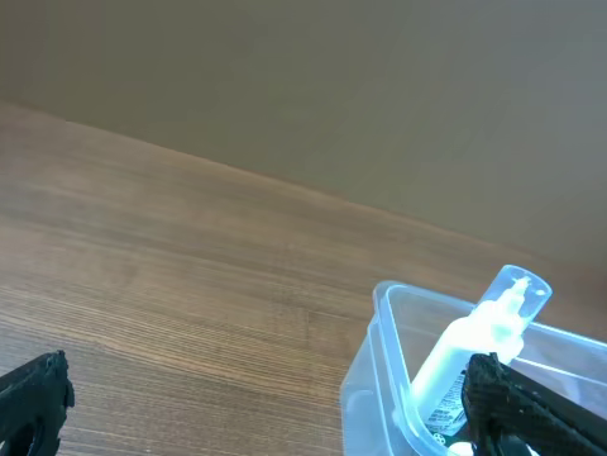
- Would you say the container seen at 606,378 is left or right of the gripper?
A. left
B. right
- B
- Would you say the bottle is left or right of the gripper?
A. left
B. right
- B
- Quick one: depth of the container seen at 606,378?
A. 308 millimetres
B. 500 millimetres
- A
- Along the hand's up/down axis, how far is the container seen at 606,378 from the gripper's pointing line?
A. up 165 millimetres
B. down 165 millimetres
- B
- Along the approach axis only, how far from the fingertips to the bottle?
A. 90 millimetres
B. 164 millimetres
- A
